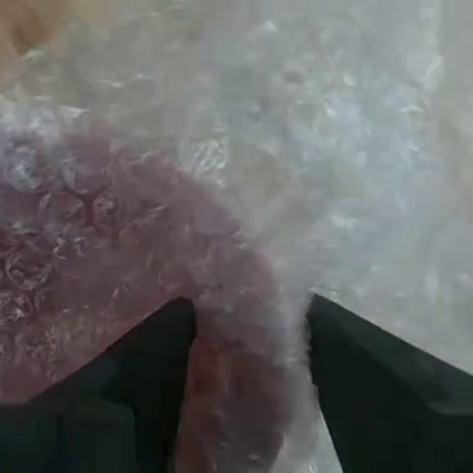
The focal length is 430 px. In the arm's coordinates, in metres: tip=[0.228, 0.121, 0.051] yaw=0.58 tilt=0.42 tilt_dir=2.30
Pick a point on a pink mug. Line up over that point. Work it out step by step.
Pink mug: pixel (32, 284)
Going straight down, the gripper lands at: (243, 307)
Offset right in the image ≈ -0.058 m
Offset up in the image ≈ 0.006 m
Image right, in the arm's axes = (cos(yaw), sin(yaw)) = (cos(0.58), sin(0.58)) = (0.836, 0.548)
Image up, in the arm's axes = (-sin(yaw), cos(yaw)) = (-0.548, 0.836)
Move = offset right × image right + offset up × image up = -0.058 × (0.836, 0.548) + 0.006 × (-0.548, 0.836) = (-0.052, -0.027) m
New position = tip + move = (0.228, 0.121) + (-0.052, -0.027) = (0.176, 0.094) m
Length of the move = √((-0.052)² + (-0.027)²) = 0.059 m
Lined up before moving (within 0.02 m)? 0.059 ≥ 0.02, so no
